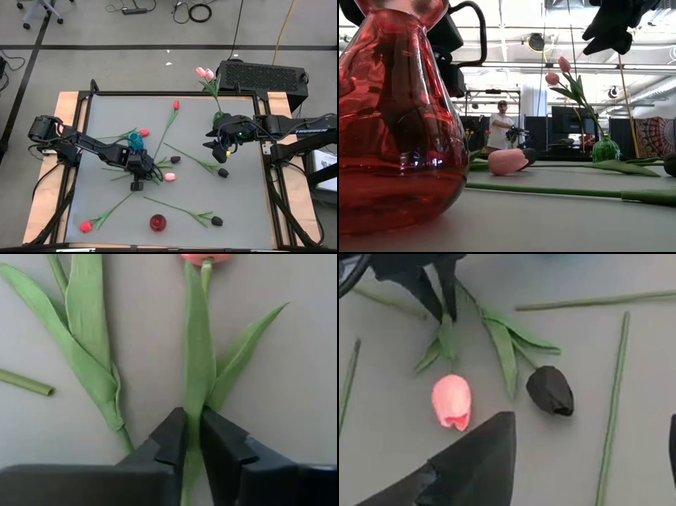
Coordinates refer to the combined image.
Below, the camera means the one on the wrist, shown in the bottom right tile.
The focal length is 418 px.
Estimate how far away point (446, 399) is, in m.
0.340
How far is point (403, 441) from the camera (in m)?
0.362
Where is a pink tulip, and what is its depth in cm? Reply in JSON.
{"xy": [450, 401], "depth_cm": 33.9}
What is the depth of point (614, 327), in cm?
37.7
